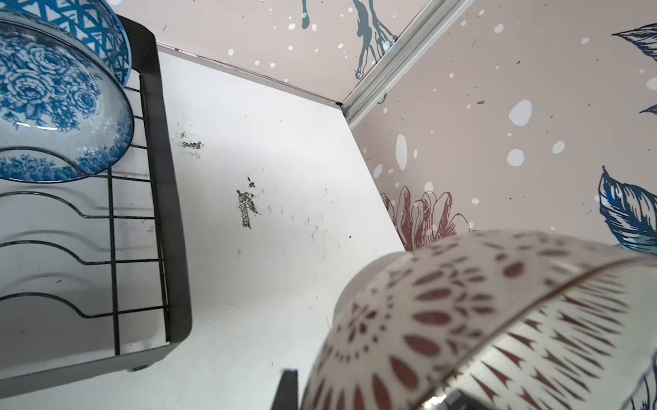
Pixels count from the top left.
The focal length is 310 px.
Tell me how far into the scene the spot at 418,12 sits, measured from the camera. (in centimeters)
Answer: It's roughly 56.6 cm from the lens.
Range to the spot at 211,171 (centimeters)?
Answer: Its depth is about 35.0 cm.
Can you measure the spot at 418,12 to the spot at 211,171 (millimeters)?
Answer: Straight line: 463 mm.
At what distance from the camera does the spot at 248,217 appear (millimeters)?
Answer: About 351 mm from the camera.
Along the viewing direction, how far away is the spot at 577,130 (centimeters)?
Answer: It's 43.3 cm away.
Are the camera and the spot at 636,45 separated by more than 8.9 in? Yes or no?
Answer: yes
